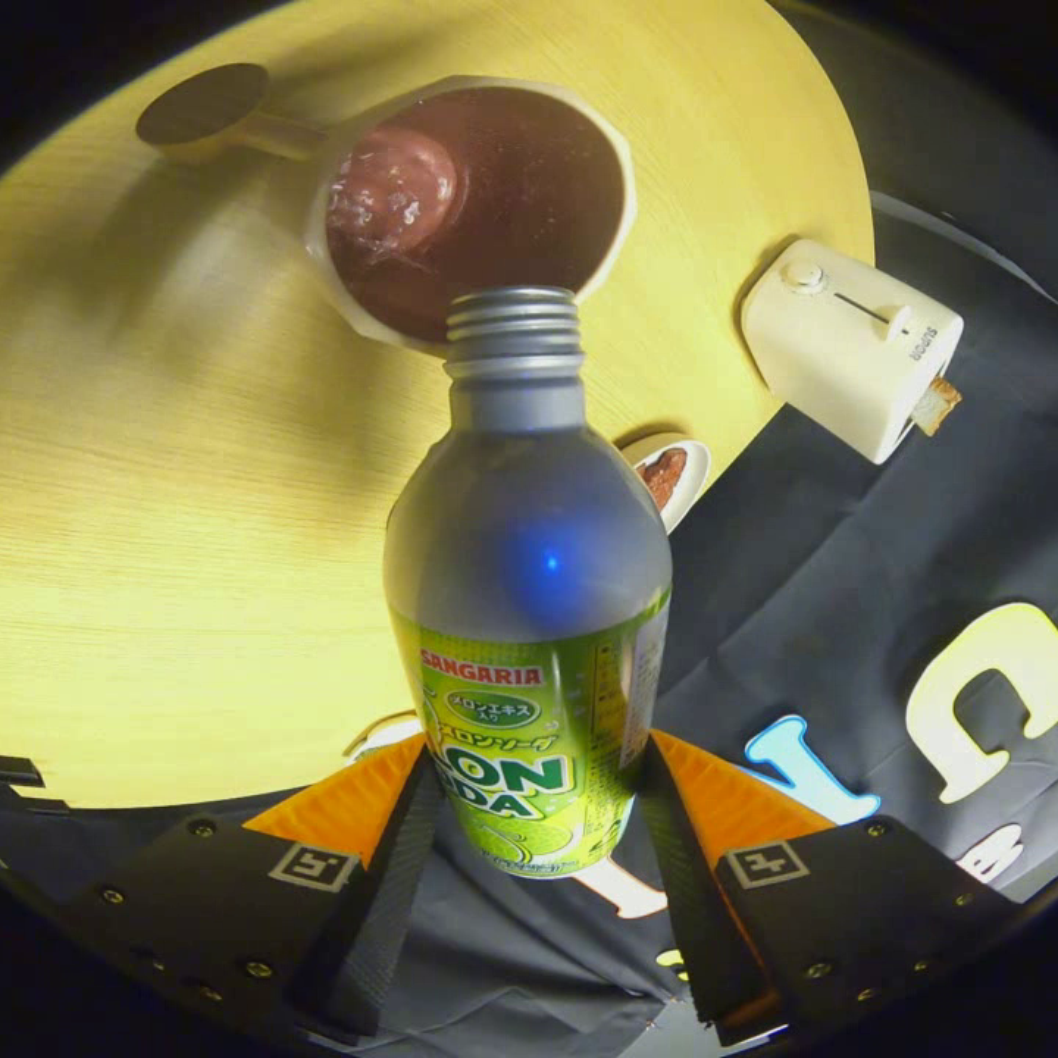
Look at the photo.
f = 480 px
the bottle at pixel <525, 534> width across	56 mm
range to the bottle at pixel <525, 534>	81 mm
